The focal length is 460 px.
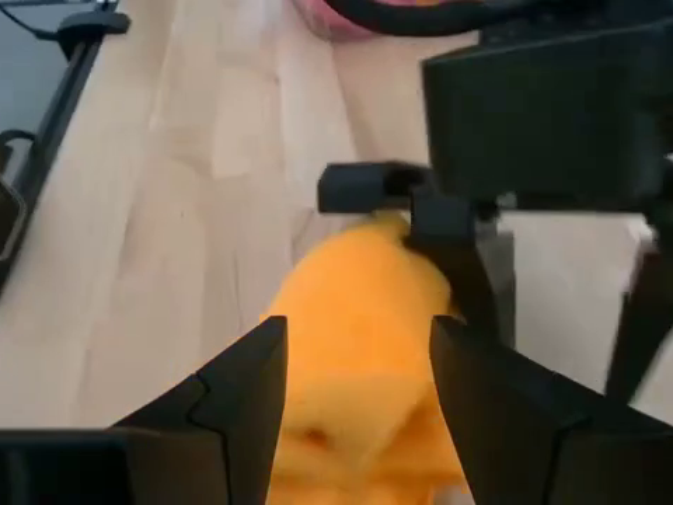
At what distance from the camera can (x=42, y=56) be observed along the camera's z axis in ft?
1.217

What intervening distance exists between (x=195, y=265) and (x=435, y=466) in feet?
0.496

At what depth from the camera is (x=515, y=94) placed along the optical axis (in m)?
0.099

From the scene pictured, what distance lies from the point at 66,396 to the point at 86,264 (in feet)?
0.240

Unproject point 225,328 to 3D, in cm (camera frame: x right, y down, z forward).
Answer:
(-5.3, 3.6, 21.4)

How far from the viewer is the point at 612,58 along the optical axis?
89 mm

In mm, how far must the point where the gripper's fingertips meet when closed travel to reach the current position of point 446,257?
58

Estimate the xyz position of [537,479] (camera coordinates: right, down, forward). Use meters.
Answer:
(0.029, 0.033, 0.066)

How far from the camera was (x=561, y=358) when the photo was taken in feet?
0.677

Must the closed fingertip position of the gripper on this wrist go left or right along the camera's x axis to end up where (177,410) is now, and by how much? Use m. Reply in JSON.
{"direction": "left", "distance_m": 0.030}

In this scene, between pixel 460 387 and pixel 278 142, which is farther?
pixel 278 142

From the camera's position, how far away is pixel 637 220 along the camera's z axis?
259 millimetres

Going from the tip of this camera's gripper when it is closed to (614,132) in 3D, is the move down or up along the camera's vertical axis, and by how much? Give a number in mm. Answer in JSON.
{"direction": "up", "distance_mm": 44}

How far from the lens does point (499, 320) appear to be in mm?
167

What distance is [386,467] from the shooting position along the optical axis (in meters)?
0.150

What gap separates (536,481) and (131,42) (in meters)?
0.432

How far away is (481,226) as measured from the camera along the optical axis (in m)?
0.152

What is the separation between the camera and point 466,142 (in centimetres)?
10.7

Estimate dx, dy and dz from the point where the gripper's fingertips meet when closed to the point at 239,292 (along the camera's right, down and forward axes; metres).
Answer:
(-0.056, 0.001, 0.118)

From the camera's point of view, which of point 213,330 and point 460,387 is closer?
point 460,387

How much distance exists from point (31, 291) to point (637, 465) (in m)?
0.257

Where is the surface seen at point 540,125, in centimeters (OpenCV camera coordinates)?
(4.4, -2.7, 9.9)

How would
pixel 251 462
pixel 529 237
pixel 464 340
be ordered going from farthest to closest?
pixel 529 237
pixel 464 340
pixel 251 462

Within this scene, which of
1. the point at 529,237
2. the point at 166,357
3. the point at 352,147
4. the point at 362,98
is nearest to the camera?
the point at 166,357

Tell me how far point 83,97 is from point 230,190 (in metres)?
0.158

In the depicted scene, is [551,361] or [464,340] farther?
[551,361]
